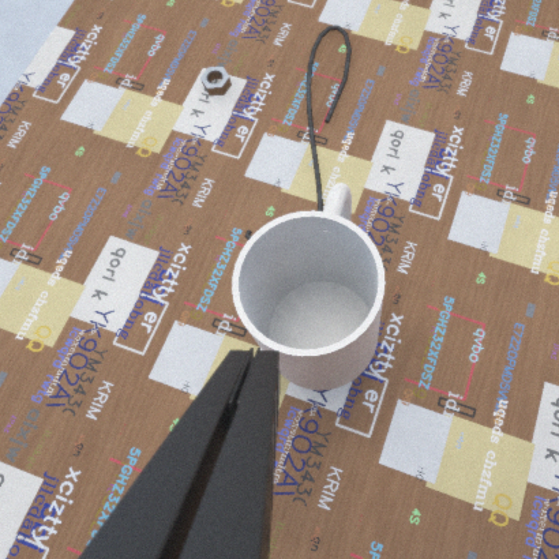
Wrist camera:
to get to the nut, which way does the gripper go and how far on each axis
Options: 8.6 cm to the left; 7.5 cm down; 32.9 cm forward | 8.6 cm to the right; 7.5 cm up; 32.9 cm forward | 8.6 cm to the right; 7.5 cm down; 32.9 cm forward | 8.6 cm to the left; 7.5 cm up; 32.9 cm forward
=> 8.6 cm to the left; 7.5 cm up; 32.9 cm forward
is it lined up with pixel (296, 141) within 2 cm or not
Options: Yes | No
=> No
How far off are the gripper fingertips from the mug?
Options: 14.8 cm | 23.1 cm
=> 23.1 cm
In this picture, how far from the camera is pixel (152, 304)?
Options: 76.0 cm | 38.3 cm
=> 38.3 cm
